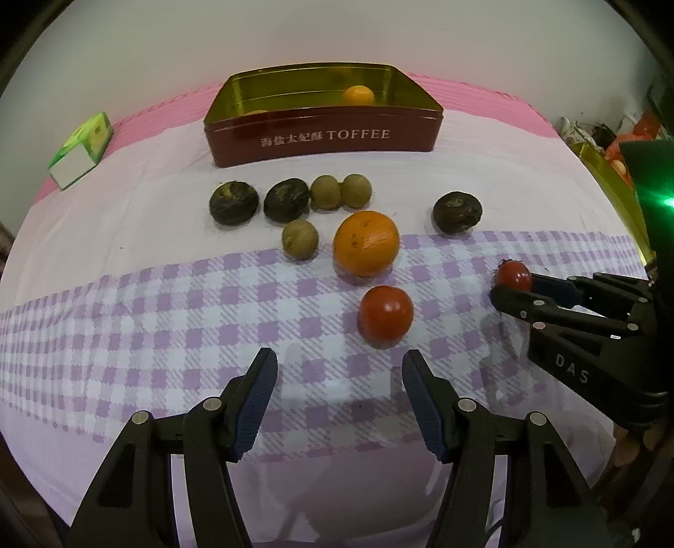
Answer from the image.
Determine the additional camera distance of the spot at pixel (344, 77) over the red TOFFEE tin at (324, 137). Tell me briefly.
The spot at pixel (344, 77) sits 79 mm further back.
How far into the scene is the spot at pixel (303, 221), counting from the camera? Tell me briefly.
Maybe 166 mm.
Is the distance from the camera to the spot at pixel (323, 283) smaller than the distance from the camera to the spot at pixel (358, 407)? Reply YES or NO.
NO
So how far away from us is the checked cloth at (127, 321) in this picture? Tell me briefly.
Close to 148 mm.
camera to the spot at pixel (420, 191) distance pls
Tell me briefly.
About 215 mm from the camera.
